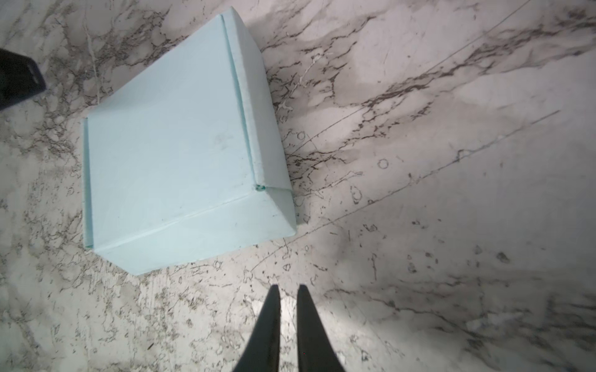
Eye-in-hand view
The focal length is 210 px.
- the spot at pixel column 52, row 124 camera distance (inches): 11
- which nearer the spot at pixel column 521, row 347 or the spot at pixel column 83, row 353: spot at pixel column 521, row 347
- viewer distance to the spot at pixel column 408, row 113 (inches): 5
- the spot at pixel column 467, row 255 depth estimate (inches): 4
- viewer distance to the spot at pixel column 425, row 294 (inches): 4
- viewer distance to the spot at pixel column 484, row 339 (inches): 4
